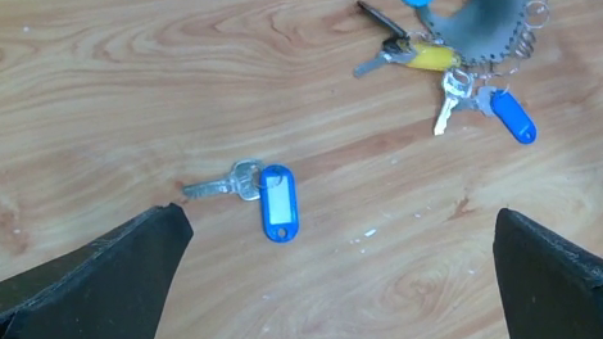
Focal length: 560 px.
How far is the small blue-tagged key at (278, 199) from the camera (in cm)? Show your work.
Real size ≈ 4.8 cm
Edges: (275, 164), (283, 242)
Apparent size = √((283 - 275)² + (242 - 164)²) = 78 px
Distance from the camera = focal length · real size / apparent size = 560 · 4.8 / 78 = 34.5 cm
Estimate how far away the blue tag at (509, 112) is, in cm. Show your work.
Real size ≈ 4.8 cm
Edges: (494, 94), (533, 140)
Apparent size = √((533 - 494)² + (140 - 94)²) = 60 px
Distance from the camera = focal length · real size / apparent size = 560 · 4.8 / 60 = 44.8 cm
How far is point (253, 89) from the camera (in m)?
0.365
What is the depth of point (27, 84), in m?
0.315
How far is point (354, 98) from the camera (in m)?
0.391
